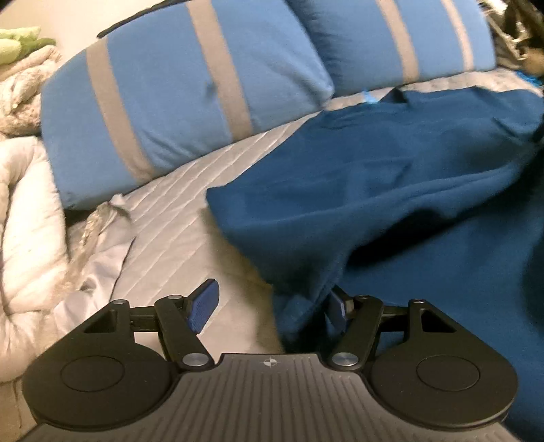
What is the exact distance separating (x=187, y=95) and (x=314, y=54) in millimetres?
245

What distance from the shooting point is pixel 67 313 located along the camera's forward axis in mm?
217

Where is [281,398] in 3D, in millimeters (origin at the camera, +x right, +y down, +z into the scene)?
(3, 37, 46)

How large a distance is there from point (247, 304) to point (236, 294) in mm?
16

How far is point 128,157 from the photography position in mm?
383

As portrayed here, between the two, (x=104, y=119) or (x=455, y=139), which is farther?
(x=104, y=119)

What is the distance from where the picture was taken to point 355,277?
0.511 feet

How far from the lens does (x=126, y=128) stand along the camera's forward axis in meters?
0.359

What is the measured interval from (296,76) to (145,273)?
0.392 meters

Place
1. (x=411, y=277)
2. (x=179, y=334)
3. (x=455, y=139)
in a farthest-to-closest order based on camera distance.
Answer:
(x=455, y=139) > (x=411, y=277) > (x=179, y=334)

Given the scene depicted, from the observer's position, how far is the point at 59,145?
32.7cm

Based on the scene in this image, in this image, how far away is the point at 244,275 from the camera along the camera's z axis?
0.221 m

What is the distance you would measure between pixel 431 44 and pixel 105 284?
737 millimetres

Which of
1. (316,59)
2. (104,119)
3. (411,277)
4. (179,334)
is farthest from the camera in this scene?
(316,59)

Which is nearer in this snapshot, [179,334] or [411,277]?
[179,334]

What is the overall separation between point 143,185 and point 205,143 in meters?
0.149

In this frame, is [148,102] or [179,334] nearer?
[179,334]

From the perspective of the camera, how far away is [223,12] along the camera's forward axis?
1.081ft

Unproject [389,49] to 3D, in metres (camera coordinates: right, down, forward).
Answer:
(0.243, -0.360, 0.372)

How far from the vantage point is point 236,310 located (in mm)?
196

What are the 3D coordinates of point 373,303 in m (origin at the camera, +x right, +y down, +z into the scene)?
(0.042, 0.031, 0.093)

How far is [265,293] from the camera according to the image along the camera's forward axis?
198 mm

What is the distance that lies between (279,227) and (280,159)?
0.629 feet
